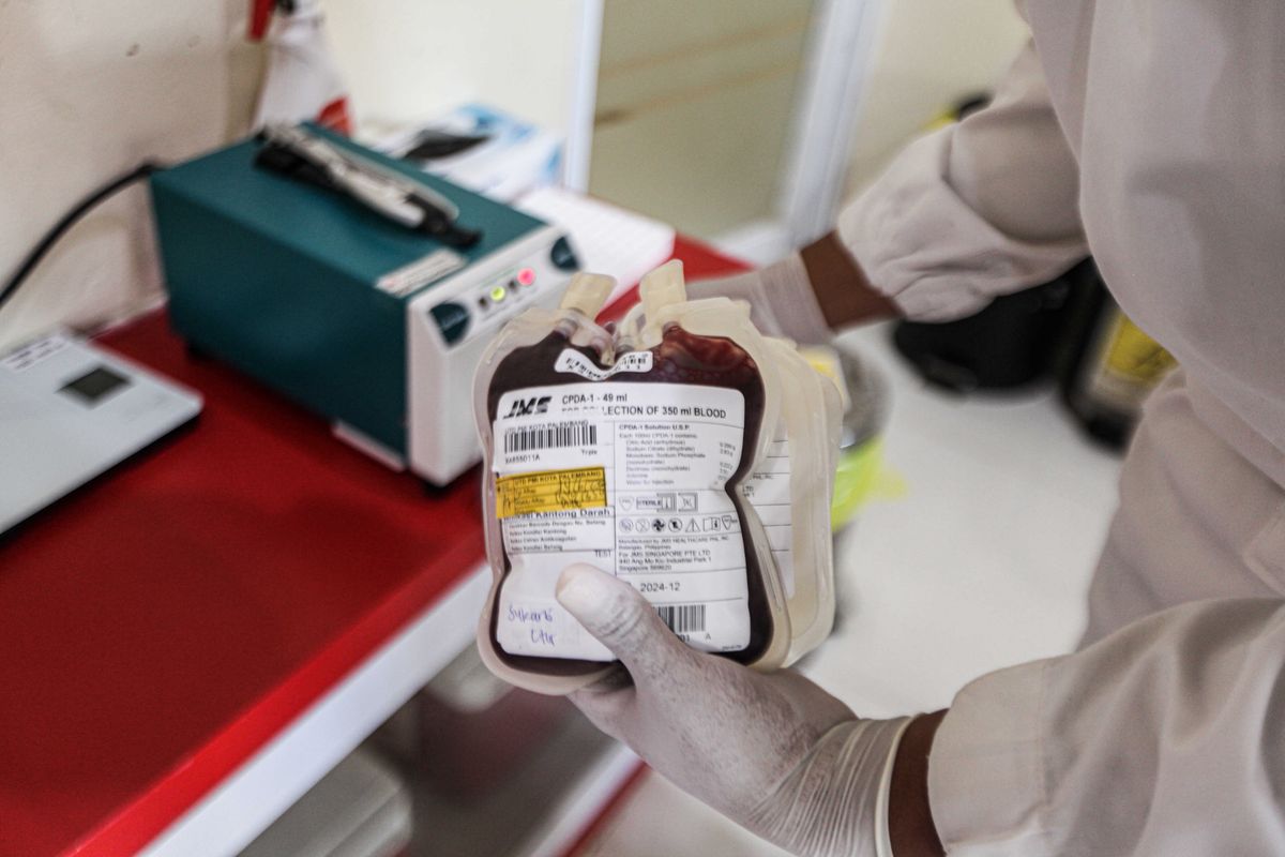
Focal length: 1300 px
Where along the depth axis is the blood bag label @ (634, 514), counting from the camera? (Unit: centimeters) 49.2
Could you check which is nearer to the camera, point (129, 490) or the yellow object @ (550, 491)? yellow object @ (550, 491)
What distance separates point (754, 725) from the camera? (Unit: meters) 0.513
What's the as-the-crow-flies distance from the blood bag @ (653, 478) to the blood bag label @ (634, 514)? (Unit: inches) 0.6
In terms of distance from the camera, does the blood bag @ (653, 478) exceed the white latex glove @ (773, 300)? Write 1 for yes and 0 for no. 0
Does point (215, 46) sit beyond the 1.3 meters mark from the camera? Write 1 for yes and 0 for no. 0
